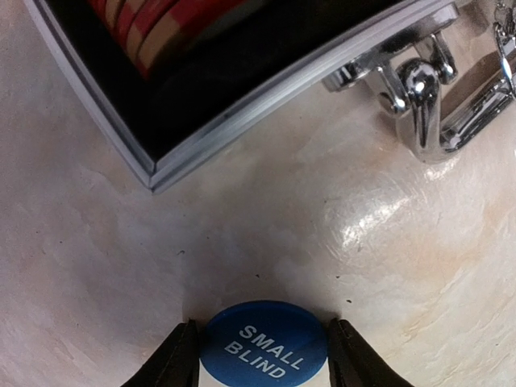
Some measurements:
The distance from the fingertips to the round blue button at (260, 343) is 0.4 cm.
